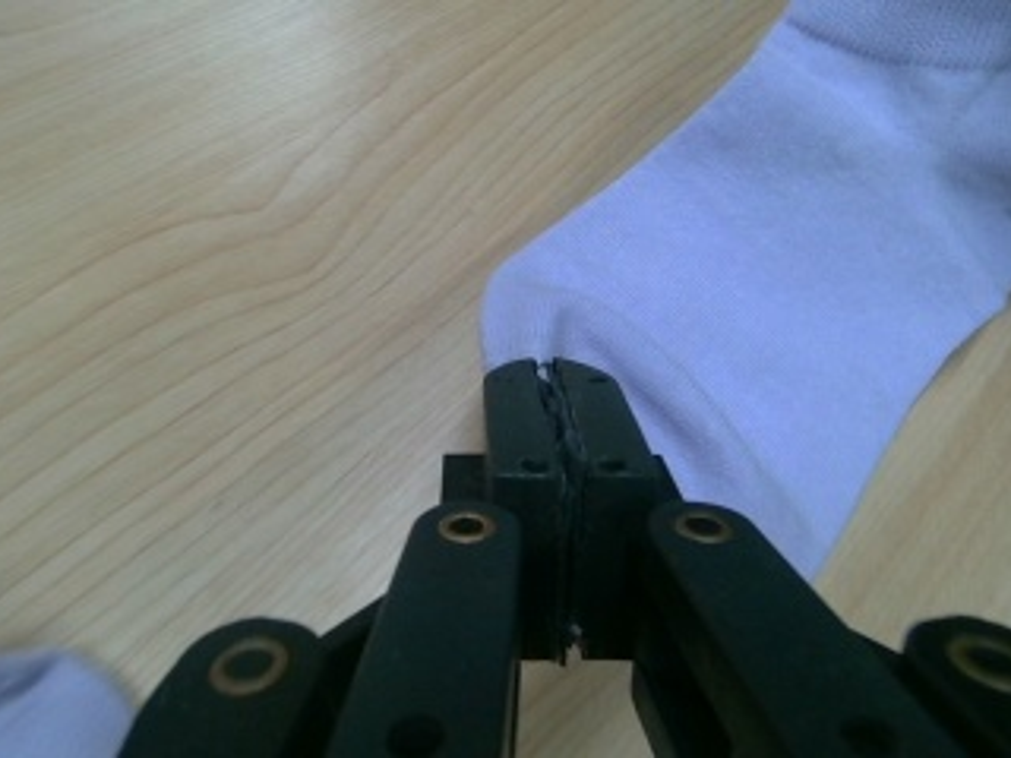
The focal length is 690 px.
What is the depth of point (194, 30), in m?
0.21
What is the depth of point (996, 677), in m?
0.06
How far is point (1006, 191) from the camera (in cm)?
17.4
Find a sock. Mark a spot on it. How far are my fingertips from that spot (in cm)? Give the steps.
Where the fingertips would meet: pixel (532, 424), depth ~ 11.4 cm
Sock: pixel (898, 165), depth ~ 17.6 cm
Forward = object depth - fingertip depth = 17.6 - 11.4 = 6.2 cm
Right of the fingertips ~ 10.0 cm
Down from the fingertips ~ -6.3 cm
Total distance = sqrt(forward**2 + right**2 + down**2) = sqrt(6.2**2 + 10.0**2 + (-6.3)**2) = 13.3 cm
